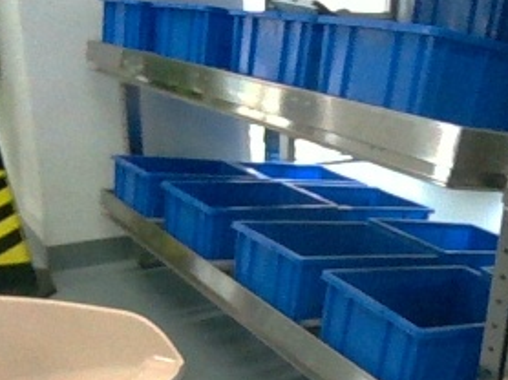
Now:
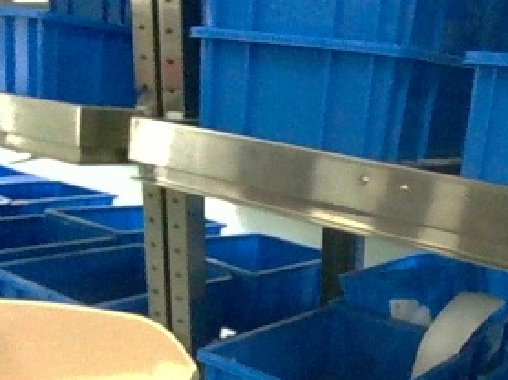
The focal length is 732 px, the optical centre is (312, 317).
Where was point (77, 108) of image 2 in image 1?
[456, 129]
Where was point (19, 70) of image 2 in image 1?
[399, 85]
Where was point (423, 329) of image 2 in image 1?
out of view
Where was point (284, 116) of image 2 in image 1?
out of view
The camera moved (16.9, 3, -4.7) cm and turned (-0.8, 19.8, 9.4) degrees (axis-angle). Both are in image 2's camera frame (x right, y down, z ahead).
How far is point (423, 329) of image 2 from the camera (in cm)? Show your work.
Same point in image 1: out of view, so can't triangulate
Depth ≈ 159.1 cm
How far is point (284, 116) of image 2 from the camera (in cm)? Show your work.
Same point in image 1: out of view, so can't triangulate
Depth ≈ 105.8 cm
